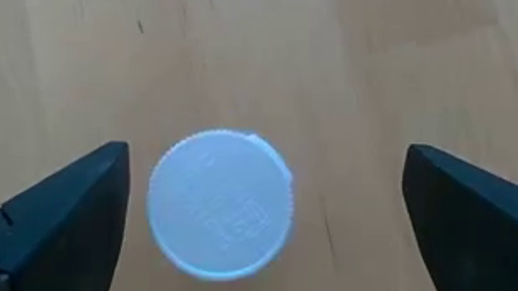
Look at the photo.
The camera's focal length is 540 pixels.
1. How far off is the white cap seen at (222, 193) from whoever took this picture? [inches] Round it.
4 in
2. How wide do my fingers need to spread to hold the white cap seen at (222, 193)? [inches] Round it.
1 in
